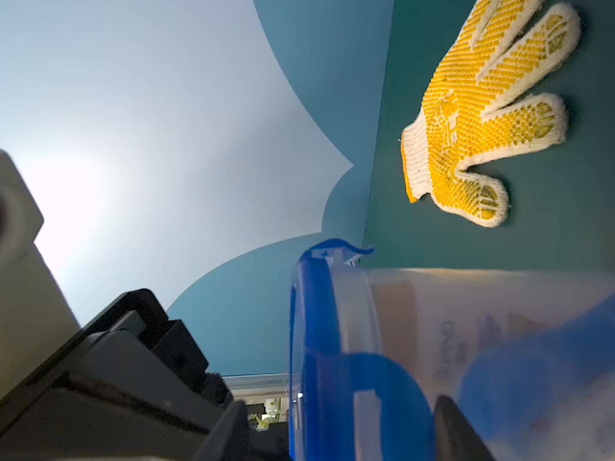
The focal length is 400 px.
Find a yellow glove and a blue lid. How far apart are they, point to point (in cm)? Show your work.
Yellow glove: at (487, 89), depth ≈ 27.2 cm
Blue lid: at (309, 334), depth ≈ 9.3 cm
Difference in the image plane ≈ 15.0 cm
Depth difference = 27.2 - 9.3 = 17.9 cm
Straight-line distance = √(difference in the image plane² + depth difference²) = √(15.0² + 17.9²) = 23.4 cm
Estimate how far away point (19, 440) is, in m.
0.10
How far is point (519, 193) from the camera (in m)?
0.25
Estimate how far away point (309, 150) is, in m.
0.61
